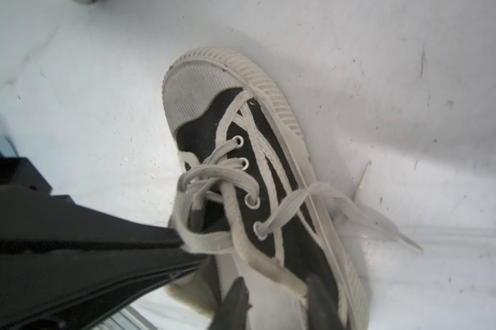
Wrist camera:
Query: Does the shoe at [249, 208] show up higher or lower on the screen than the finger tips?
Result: higher
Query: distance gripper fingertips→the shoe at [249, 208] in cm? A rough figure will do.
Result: 4 cm
